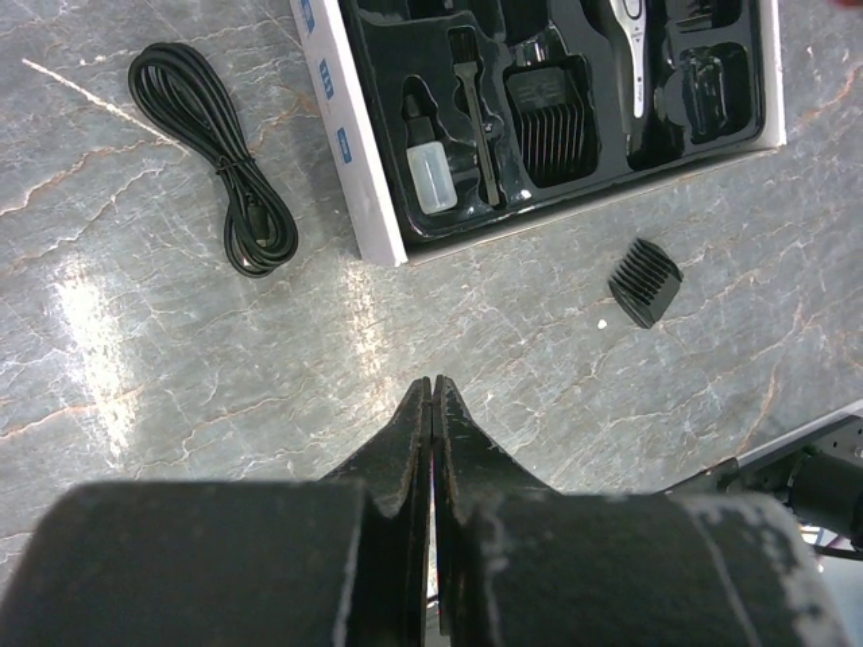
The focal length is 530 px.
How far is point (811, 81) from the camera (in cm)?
42.4
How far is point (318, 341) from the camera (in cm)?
28.9
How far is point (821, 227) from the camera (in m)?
0.458
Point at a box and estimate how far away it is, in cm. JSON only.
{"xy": [321, 27], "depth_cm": 22.1}
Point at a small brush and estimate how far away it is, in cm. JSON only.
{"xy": [463, 39], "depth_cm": 24.3}
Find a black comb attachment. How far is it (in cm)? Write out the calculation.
Position in the image: (645, 282)
Endpoints: (626, 312), (665, 253)
Size in the image = sqrt((665 - 626)**2 + (312 - 253)**2) = 71 px
Real size ~ 5.0 cm
Depth = focal length * real size / size in the image = 530 * 5.0 / 71 = 37.3 cm
